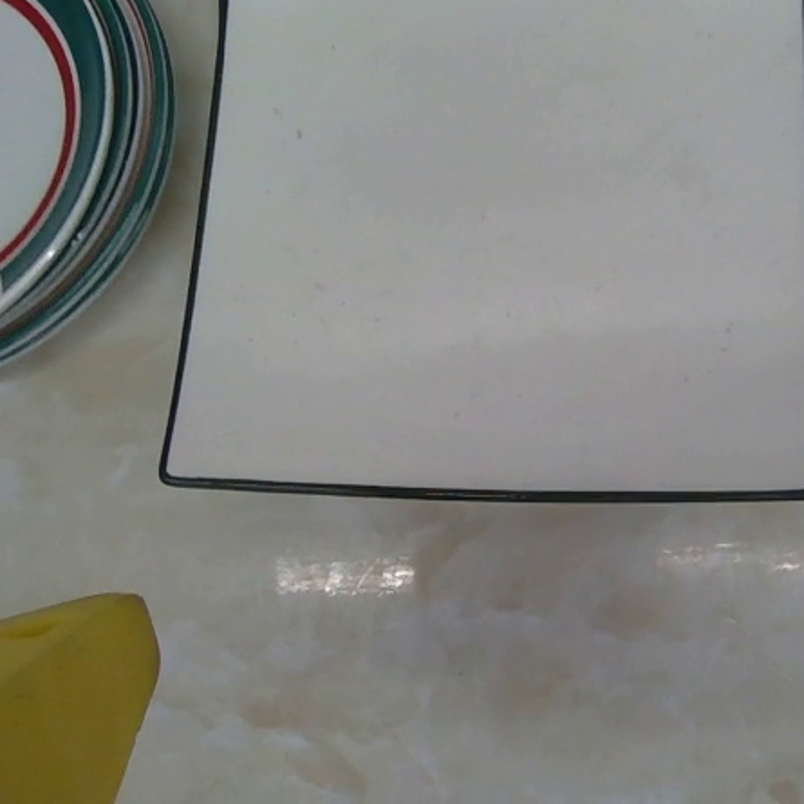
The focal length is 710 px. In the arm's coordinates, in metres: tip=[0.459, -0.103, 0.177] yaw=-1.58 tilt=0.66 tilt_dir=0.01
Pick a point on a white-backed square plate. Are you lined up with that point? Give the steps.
White-backed square plate: at (510, 253)
Going straight down, the gripper lands at: (514, 565)
Offset right in the image ≈ -0.002 m
Offset up in the image ≈ 0.106 m
Image right, in the arm's axes = (cos(yaw), sin(yaw)) = (cos(-1.58), sin(-1.58)) = (-0.009, -1.000)
Image up, in the arm's axes = (-sin(yaw), cos(yaw)) = (1.000, -0.009)
Move = offset right × image right + offset up × image up = -0.002 × (-0.009, -1.000) + 0.106 × (1.000, -0.009) = (0.106, 0.001) m
Target = tip + move = (0.459, -0.103) + (0.106, 0.001) = (0.565, -0.102) m
Distance to move = √(0.106² + 0.001²) = 0.106 m
Lined up (within 0.02 m)? 0.106 ≥ 0.02, so no
